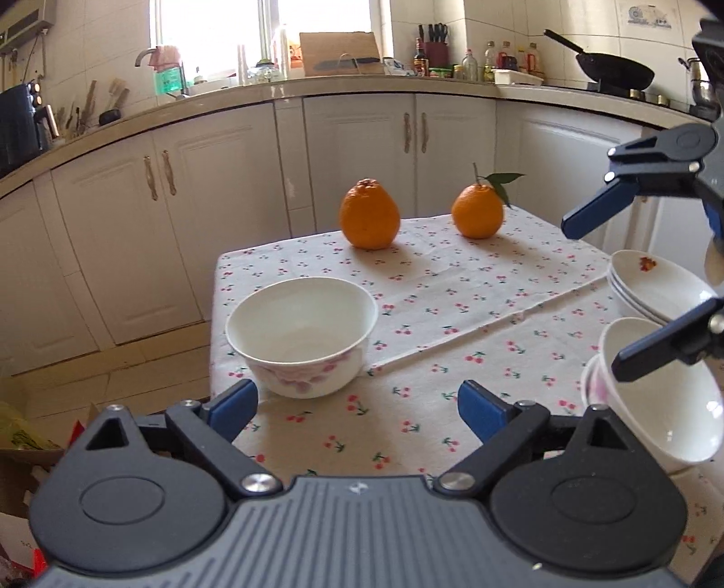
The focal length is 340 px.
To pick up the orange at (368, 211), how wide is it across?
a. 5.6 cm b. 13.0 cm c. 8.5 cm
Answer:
c. 8.5 cm
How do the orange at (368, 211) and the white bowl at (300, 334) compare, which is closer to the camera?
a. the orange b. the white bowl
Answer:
b. the white bowl
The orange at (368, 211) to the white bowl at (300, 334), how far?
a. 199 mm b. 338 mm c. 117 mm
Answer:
a. 199 mm
